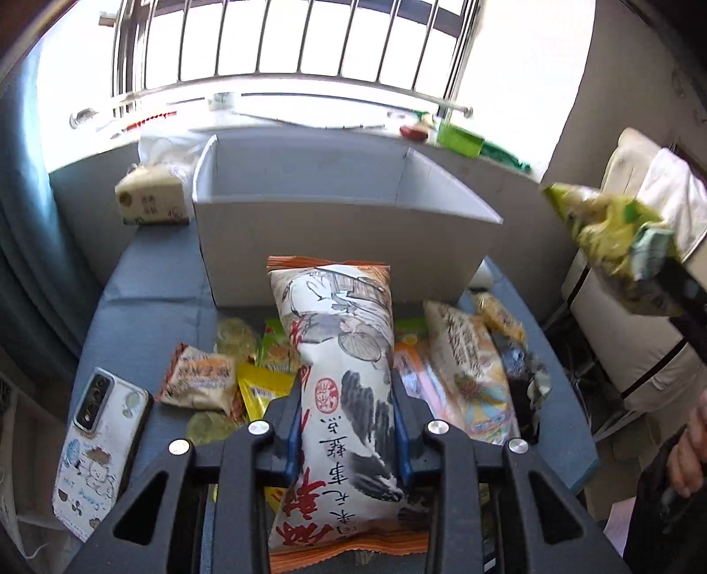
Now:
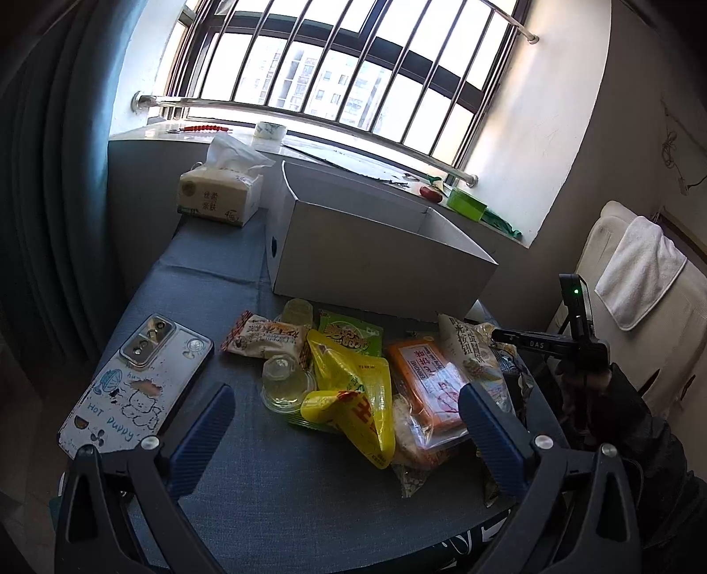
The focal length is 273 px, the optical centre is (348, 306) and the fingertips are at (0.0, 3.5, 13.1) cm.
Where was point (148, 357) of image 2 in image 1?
[94, 423]
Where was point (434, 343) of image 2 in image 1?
[417, 347]
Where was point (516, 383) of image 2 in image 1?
[525, 395]
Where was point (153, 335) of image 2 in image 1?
[97, 396]
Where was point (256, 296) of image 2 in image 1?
[197, 317]
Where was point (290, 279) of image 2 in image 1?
[228, 288]
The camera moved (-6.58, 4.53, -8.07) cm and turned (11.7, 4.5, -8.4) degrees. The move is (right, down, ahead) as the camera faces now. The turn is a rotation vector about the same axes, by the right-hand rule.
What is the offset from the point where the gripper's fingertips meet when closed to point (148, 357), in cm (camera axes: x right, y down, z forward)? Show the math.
In image 1: (94, 423)
Lens distortion: too large to triangulate
Depth ~ 17.7 cm
Right of the camera ~ -16.5 cm
Down from the camera ~ 4.3 cm
Offset = (right, down, depth) - fingertips = (-16.5, 4.3, 17.7) - (0.0, 3.5, 13.1) = (-16.5, 0.8, 4.6) cm
Between the fingers? no
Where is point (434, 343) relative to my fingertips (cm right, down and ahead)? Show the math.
In image 1: (417, 347)
Lens distortion: small
With the camera's turn undone = (417, 347) rotated by (-11.7, -4.5, 8.4) degrees = (387, 414)
Disparity in y = 414 - 343 = 71 px
Pixels from centre = 414 - 306 = 108 px
Depth = (focal length * move down - pixels from centre * move ahead) / disparity = (273 * 4.53 - 108 * (-8.07)) / 71 = (1236.69 - (-871.56)) / 71 = 2108.25 / 71 = 29.7 cm
Right of the camera ~ 9.8 cm
Down from the camera ~ 4.2 cm
Offset = (right, down, depth) - fingertips = (9.8, 4.2, 29.7) - (0.0, 3.5, 13.1) = (9.8, 0.7, 16.6) cm
Between the fingers? no
